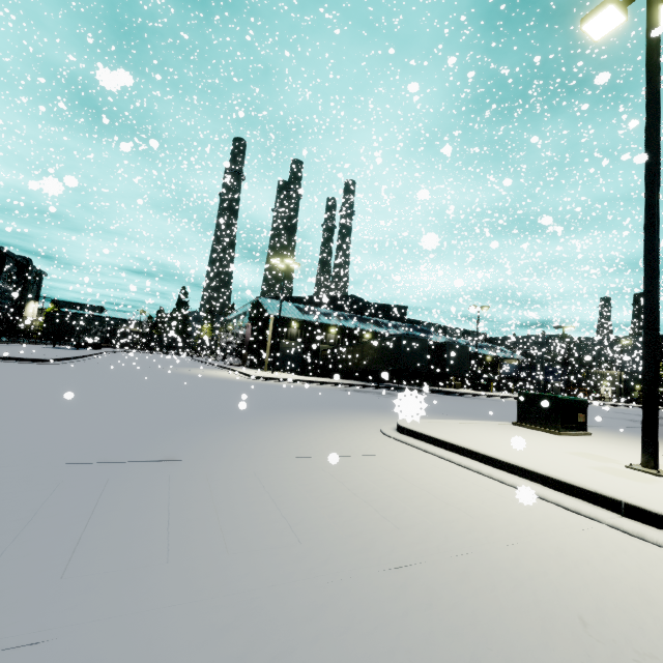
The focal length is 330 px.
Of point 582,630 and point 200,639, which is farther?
point 582,630

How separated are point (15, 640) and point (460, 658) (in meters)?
2.37

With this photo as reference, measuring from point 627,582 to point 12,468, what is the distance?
6.29m

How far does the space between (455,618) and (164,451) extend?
4.42m

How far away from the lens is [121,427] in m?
6.25

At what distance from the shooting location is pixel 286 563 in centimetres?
257

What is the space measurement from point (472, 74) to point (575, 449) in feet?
27.1

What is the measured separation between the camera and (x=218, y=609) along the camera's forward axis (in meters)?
2.04

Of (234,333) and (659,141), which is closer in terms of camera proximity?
(659,141)

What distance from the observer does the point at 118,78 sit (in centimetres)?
274

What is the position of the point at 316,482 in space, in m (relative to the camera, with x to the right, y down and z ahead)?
(-0.20, 2.00, 4.40)

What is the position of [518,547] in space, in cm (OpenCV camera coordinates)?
(181, 209, 321)

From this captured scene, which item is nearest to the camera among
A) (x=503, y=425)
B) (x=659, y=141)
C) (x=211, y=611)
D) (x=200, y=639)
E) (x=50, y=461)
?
(x=200, y=639)

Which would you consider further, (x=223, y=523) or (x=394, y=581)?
(x=223, y=523)

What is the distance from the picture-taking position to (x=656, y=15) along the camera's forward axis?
22.0ft

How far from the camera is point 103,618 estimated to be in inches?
74.2

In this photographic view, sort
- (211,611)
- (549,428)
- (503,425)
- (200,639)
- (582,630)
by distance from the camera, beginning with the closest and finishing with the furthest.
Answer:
1. (200,639)
2. (211,611)
3. (582,630)
4. (549,428)
5. (503,425)

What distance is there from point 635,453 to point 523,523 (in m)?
6.35

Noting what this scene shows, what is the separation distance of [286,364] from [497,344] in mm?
45272

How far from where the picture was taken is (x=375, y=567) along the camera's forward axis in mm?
2643

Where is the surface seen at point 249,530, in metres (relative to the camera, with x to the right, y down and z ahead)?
(-0.74, 1.80, 2.99)

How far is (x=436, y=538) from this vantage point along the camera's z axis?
3234 mm

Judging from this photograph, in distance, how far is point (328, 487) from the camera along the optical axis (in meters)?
4.24
